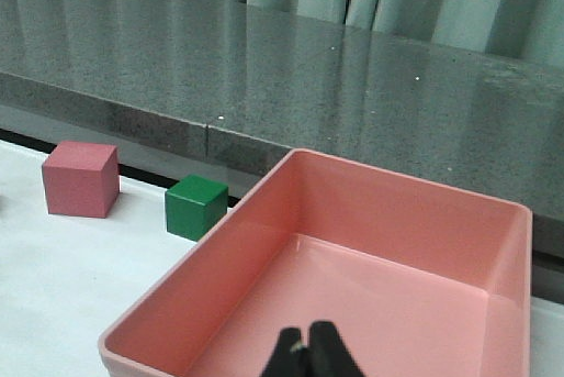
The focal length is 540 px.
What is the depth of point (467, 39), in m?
1.090
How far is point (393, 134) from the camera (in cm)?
64.6
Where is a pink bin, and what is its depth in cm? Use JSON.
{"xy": [415, 264], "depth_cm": 56.5}
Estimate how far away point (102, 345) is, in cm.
30.5
